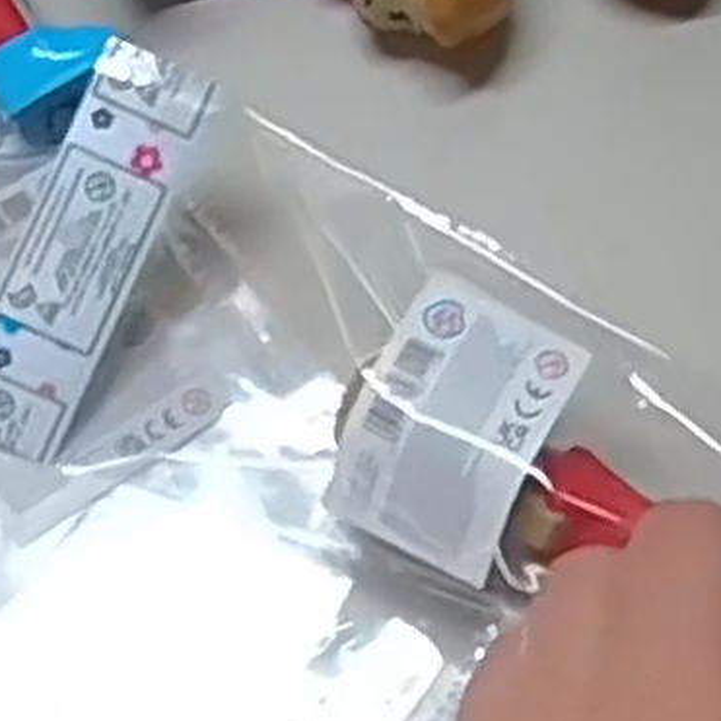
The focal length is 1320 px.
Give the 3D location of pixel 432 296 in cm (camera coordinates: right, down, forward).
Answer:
(1.6, -1.4, 29.2)

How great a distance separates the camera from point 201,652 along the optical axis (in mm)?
308

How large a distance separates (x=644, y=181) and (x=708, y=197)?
18 millimetres

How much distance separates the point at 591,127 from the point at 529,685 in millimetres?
185

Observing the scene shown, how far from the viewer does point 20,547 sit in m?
0.312

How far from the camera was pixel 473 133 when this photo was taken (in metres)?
0.361

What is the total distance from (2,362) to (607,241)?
0.515 ft

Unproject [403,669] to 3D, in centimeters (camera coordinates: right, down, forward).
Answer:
(1.0, 7.0, 30.7)

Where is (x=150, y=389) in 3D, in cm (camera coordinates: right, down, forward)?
(-5.2, 0.7, 33.2)

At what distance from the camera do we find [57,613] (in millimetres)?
307

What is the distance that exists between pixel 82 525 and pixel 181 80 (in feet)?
0.351

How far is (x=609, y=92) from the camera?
36.5 cm

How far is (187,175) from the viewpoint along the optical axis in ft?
1.040

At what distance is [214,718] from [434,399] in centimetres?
8.9

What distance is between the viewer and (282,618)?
31.1 centimetres

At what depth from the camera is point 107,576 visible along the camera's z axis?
0.312m

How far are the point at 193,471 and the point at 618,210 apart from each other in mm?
132

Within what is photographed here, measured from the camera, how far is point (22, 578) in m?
0.309
